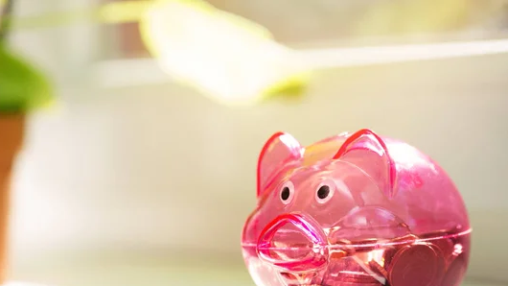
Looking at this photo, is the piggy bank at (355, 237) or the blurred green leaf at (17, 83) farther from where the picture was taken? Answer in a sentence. The blurred green leaf sits farther back.
